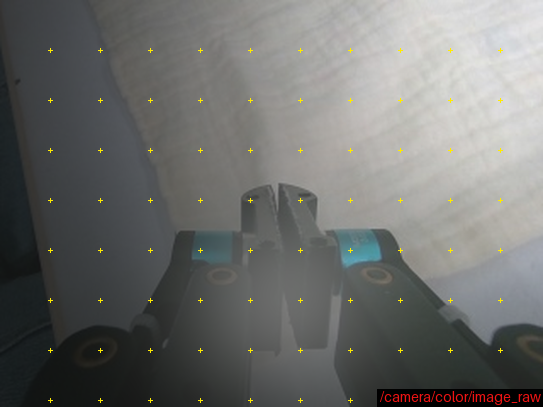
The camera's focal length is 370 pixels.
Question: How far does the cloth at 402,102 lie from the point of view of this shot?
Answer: Roughly 14.5 cm.

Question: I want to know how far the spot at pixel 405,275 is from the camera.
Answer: It's roughly 7.1 cm from the lens.

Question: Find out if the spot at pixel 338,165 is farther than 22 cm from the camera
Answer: no

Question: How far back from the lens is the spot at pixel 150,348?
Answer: 6.4 cm from the camera.

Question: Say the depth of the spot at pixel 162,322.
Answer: About 7.1 cm from the camera.

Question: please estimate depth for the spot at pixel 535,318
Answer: The depth is 11.0 cm.

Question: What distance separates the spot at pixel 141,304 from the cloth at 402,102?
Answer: approx 11.8 cm

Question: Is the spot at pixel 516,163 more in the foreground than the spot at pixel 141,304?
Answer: no

